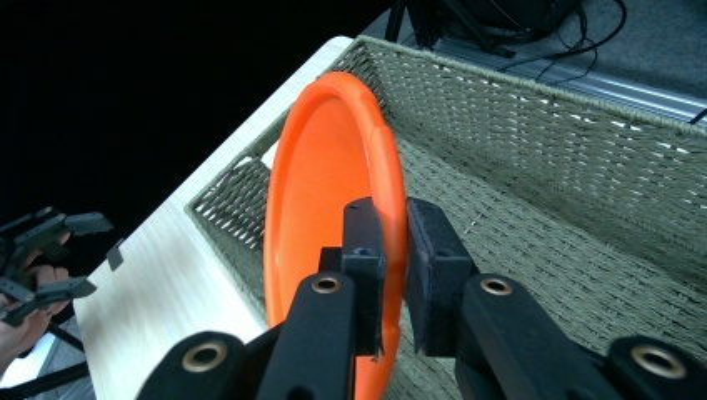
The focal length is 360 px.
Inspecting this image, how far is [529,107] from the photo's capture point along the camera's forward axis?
28.3cm

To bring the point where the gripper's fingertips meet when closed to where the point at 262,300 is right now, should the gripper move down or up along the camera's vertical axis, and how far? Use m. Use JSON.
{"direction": "down", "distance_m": 0.070}

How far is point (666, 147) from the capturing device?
0.23 metres

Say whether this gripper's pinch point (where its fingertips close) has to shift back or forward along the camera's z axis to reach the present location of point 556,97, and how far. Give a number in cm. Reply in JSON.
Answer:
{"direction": "forward", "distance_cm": 14.5}

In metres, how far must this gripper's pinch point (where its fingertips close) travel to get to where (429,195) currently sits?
0.29

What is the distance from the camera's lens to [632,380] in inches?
1.92

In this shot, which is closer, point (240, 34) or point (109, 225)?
point (109, 225)

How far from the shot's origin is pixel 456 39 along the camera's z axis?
5.258 ft

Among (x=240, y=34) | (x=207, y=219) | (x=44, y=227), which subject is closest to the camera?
(x=207, y=219)

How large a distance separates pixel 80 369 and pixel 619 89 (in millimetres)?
2126

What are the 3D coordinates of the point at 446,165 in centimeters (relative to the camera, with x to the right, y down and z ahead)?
(10.2, -3.7, 39.8)

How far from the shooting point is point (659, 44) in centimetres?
123.6

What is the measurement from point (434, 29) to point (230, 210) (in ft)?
4.83

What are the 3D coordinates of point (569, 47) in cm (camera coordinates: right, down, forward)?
(82.5, -58.1, 137.1)

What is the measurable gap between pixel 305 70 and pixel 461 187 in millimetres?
370

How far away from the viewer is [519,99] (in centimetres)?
28.5

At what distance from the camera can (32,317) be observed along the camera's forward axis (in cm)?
41.8

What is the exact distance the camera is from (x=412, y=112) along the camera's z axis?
16.96 inches

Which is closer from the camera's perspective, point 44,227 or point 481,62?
point 44,227

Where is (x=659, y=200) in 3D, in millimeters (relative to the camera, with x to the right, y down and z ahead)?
(222, 1, 261)

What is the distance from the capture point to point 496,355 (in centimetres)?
5.5

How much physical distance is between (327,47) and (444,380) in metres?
0.54

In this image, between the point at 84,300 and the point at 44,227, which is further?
the point at 84,300

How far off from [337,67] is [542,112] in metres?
0.21

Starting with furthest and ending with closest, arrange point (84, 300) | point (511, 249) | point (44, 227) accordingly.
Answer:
point (84, 300) → point (44, 227) → point (511, 249)

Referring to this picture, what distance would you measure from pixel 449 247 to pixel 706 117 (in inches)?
54.37

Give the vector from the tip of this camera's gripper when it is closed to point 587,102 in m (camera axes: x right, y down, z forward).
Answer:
(0.149, -0.072, 0.129)
